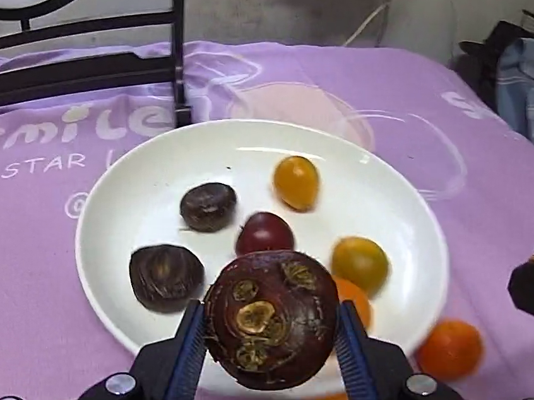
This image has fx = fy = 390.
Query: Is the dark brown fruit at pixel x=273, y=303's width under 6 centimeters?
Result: Yep
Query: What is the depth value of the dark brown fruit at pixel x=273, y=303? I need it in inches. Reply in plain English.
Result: The distance between the lens and the dark brown fruit at pixel x=273, y=303 is 4.2 inches.
